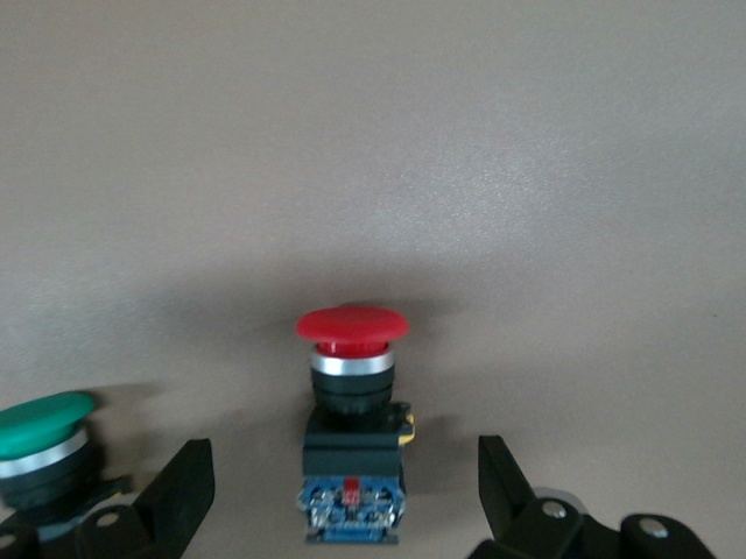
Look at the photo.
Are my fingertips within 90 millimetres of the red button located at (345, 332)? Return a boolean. True
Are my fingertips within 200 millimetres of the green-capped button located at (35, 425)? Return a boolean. True
